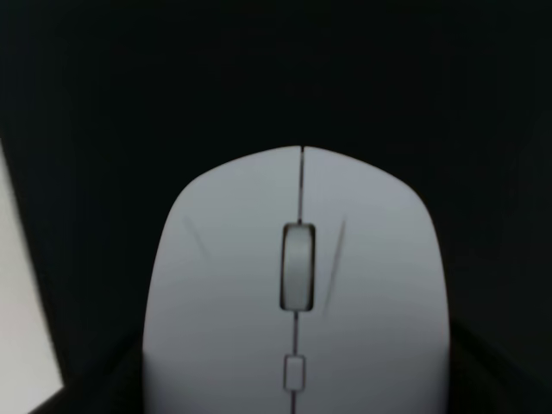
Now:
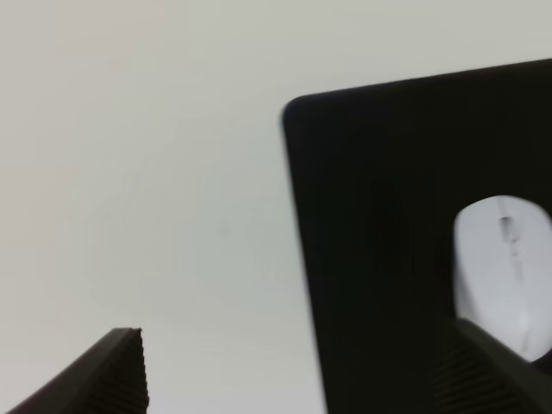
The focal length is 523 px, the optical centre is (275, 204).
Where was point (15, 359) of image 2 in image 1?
out of view
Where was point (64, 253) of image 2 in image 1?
out of view
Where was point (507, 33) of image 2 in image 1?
out of view
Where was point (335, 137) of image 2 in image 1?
out of view
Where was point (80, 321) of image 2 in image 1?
out of view
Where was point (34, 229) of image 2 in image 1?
out of view
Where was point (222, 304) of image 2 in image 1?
out of view
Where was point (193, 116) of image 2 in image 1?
out of view
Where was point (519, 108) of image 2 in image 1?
out of view
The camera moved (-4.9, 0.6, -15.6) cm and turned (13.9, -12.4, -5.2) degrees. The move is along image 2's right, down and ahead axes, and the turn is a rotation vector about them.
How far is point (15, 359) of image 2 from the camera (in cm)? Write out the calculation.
Same point in image 1: out of view, so can't triangulate
Estimated depth ~ 32.5 cm
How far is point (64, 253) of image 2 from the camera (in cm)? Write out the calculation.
Same point in image 1: out of view, so can't triangulate
Estimated depth ~ 32.9 cm
